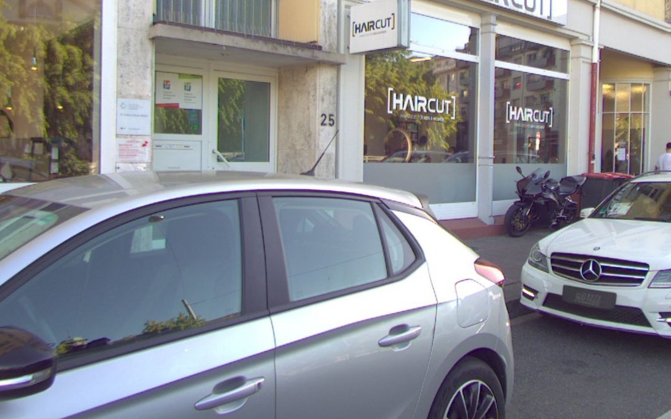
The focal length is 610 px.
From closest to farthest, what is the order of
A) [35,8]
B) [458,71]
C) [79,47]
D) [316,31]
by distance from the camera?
[79,47]
[316,31]
[35,8]
[458,71]

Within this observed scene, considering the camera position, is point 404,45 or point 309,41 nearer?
point 309,41

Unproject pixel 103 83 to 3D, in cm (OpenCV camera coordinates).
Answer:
(-230, -121, 599)

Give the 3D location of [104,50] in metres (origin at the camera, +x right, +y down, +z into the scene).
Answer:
(-2.29, -1.52, 5.96)

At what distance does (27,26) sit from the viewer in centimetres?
884

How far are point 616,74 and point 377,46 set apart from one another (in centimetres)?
1008

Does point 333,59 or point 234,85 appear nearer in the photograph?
point 333,59

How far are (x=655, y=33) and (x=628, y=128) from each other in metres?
3.88

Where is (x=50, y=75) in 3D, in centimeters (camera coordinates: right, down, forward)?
(-380, -172, 805)

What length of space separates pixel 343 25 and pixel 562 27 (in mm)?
5466

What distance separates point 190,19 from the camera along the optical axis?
7.33 metres

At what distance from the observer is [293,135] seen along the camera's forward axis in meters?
8.04

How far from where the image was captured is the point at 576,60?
11803mm

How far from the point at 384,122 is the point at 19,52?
8735mm

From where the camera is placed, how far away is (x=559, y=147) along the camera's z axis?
12.1 meters

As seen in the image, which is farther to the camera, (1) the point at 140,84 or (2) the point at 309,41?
(2) the point at 309,41

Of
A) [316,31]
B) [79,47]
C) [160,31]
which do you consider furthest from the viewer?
[316,31]

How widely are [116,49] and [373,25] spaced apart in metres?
3.15

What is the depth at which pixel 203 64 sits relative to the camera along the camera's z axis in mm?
7525

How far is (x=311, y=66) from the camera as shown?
7684 millimetres

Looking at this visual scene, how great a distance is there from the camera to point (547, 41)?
37.1 feet

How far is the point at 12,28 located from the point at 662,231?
9.57m

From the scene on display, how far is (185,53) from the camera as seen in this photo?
7.34 metres
